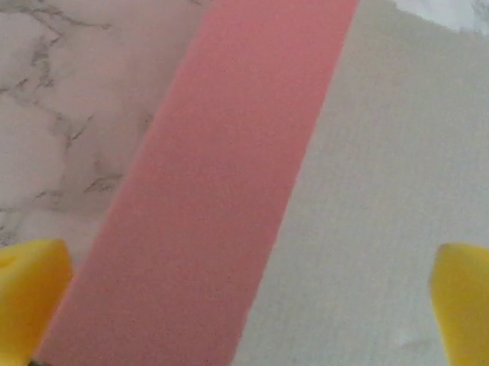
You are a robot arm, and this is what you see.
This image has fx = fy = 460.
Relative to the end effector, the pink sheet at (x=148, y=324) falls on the left.
